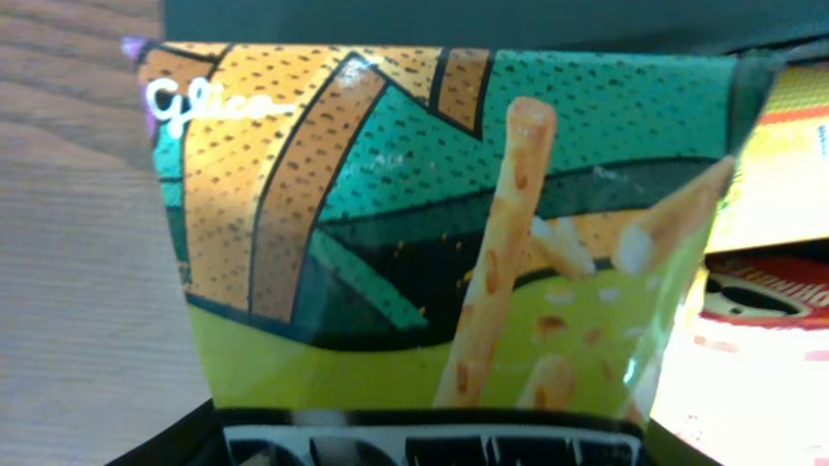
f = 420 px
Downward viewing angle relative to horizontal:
77°
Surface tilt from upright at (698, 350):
68°
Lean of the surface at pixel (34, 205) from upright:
90°
